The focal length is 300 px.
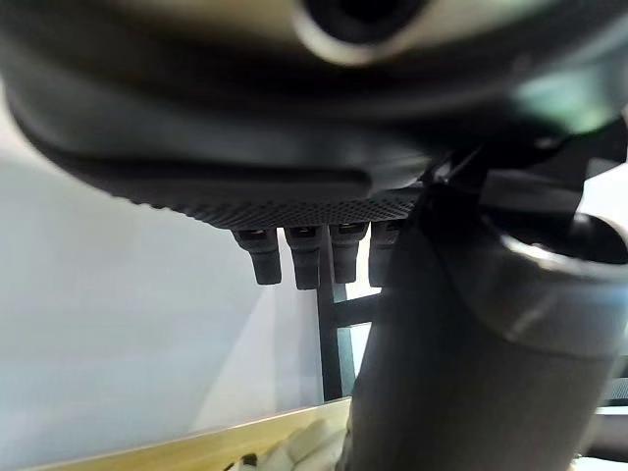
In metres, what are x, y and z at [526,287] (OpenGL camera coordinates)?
(0.036, -0.007, -0.054)

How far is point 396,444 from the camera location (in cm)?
7.1

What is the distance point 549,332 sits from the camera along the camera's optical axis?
5.5 cm

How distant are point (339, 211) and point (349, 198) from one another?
0.039ft

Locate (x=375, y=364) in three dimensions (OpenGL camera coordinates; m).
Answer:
(0.012, -0.029, -0.075)

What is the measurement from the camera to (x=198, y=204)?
0.072m

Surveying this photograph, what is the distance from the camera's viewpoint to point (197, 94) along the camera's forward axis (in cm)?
4.8

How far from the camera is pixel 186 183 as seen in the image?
0.062 meters

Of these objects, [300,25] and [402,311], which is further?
[402,311]

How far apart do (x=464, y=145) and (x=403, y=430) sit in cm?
6.3

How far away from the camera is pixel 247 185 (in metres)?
0.064

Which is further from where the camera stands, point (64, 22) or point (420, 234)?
point (420, 234)

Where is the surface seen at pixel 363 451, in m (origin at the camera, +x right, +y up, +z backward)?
(0.009, -0.054, -0.079)

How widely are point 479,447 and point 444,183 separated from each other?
56 millimetres

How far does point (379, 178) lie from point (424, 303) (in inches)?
1.12

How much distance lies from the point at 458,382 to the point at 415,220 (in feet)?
0.113

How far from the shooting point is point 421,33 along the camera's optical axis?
43 millimetres

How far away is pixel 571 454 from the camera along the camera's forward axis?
0.063 metres

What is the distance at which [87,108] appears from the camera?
0.161 ft

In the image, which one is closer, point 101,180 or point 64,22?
point 64,22

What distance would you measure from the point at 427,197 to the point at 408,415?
1.94 inches
